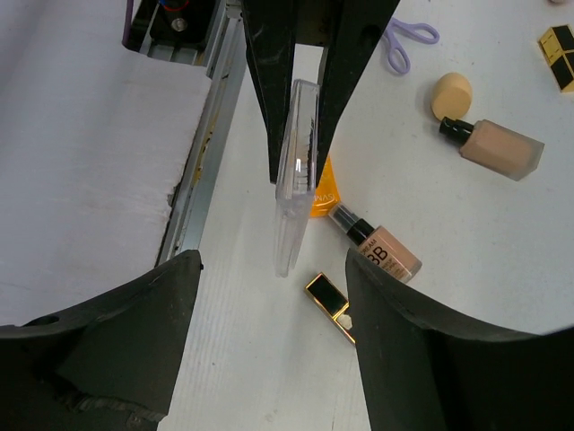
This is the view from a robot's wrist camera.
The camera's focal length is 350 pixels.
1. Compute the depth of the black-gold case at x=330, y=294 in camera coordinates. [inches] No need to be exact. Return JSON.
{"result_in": 12}
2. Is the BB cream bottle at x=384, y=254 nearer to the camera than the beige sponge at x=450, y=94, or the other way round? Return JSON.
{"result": "BB cream bottle"}
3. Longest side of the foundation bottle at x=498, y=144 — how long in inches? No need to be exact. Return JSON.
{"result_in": 4}
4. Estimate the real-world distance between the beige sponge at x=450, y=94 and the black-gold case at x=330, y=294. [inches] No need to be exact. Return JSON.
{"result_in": 10}
